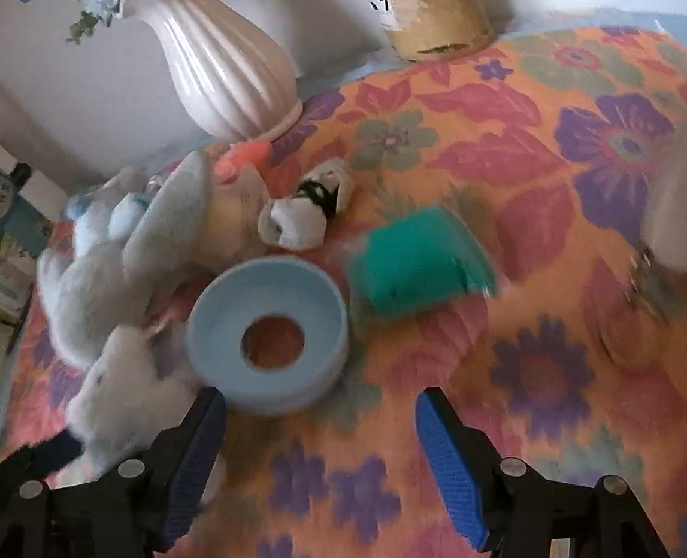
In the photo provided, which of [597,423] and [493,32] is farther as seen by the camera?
[493,32]

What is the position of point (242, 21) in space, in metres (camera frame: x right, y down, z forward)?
(-0.073, -0.201, 0.227)

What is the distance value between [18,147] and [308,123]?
46.4cm

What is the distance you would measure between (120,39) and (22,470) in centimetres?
41.7

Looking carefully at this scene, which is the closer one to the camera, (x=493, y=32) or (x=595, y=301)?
(x=595, y=301)

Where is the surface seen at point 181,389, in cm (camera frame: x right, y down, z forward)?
(-6.9, 4.7, 14.2)

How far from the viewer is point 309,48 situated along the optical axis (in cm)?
33.0

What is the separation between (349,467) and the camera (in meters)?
0.128

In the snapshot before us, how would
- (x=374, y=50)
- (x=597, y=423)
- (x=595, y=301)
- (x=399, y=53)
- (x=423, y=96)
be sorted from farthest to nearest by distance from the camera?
1. (x=374, y=50)
2. (x=399, y=53)
3. (x=423, y=96)
4. (x=595, y=301)
5. (x=597, y=423)

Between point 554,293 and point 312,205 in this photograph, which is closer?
point 554,293

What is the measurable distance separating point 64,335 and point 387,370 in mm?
163

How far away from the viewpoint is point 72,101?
344 millimetres

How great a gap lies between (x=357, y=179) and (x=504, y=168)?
0.281 feet

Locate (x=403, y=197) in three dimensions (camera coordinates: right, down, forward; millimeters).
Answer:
(32, -44, 193)

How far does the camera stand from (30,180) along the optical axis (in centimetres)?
36.6

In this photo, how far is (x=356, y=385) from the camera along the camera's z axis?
0.481 feet

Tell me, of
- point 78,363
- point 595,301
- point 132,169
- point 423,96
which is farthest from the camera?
point 423,96

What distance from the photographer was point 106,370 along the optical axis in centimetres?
14.3

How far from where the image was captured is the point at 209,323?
156mm

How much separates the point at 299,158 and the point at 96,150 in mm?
368

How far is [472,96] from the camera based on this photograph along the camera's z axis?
8.57 inches

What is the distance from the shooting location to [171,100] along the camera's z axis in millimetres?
370

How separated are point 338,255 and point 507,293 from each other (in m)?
0.086
